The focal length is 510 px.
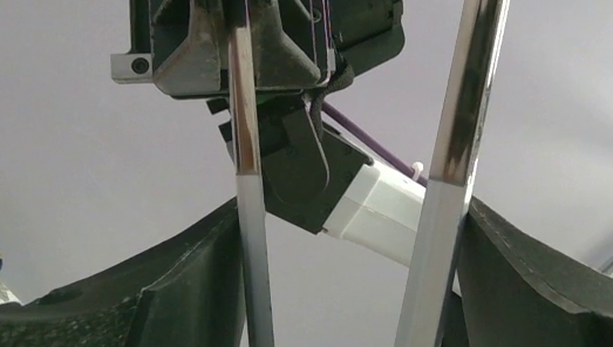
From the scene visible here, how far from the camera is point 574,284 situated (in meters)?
0.078

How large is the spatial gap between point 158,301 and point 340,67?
0.218 m

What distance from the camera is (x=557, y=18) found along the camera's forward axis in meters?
0.729

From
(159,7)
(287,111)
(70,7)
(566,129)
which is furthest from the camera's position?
(566,129)

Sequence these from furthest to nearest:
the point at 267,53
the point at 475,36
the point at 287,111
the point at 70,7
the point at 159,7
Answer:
the point at 70,7
the point at 287,111
the point at 159,7
the point at 267,53
the point at 475,36

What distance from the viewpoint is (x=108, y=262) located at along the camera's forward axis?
2.333ft

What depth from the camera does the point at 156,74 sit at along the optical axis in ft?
0.522

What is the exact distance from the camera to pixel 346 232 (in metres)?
0.312

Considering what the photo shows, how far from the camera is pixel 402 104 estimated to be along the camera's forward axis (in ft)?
2.352

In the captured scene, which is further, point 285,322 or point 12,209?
point 285,322

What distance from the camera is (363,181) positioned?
0.302 meters

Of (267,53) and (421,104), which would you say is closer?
(267,53)

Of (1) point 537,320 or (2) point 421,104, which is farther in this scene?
(2) point 421,104

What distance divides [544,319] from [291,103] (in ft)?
0.658

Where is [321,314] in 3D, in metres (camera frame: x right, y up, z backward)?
(0.026, -0.210, -0.773)

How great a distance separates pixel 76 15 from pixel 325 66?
582 mm

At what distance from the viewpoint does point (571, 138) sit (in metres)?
0.768

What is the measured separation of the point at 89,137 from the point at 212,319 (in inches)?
24.93

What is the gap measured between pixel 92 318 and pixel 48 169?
0.686m

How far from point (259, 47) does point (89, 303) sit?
0.260ft

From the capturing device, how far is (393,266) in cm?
77.9

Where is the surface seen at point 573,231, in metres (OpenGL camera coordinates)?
(0.443, -0.097, -0.795)

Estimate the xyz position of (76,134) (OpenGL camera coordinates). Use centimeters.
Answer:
(-29.2, 5.2, -68.0)
